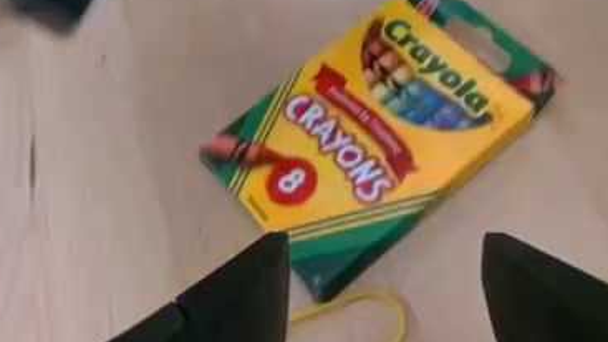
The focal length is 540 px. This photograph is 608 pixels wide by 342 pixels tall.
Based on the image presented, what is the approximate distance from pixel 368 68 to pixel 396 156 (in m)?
0.037

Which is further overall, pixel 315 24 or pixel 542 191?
pixel 315 24

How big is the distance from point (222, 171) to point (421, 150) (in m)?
0.072

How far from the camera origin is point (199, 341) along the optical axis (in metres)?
0.064

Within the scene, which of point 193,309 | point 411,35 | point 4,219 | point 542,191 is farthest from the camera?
point 4,219

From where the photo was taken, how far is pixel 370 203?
0.178m

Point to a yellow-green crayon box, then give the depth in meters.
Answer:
[378,125], 0.188 meters

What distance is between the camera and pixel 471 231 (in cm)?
17.7

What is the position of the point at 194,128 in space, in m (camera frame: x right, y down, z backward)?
(-0.043, -0.017, -0.218)

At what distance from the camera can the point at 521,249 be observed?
93 millimetres

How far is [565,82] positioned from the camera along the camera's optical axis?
189 mm

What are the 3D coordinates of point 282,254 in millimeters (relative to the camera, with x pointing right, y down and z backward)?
(-3, 14, -93)

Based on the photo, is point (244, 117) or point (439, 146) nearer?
point (439, 146)

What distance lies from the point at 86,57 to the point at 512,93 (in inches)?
7.18

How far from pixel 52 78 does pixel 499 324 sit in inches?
8.70

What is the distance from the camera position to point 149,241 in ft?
0.668

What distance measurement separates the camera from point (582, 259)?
0.165 m

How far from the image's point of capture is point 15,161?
0.762ft
